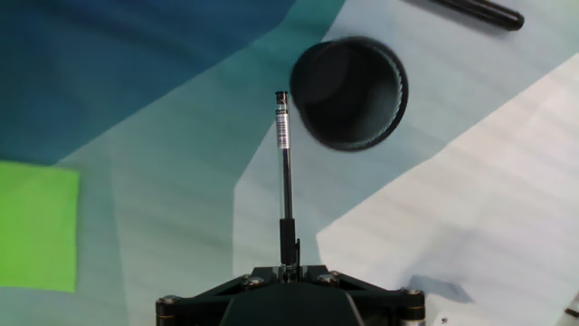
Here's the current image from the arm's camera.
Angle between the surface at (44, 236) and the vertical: 90°
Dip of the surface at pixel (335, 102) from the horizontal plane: 1°
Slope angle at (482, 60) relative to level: 0°
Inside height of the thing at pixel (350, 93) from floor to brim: 94 mm
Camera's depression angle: 73°
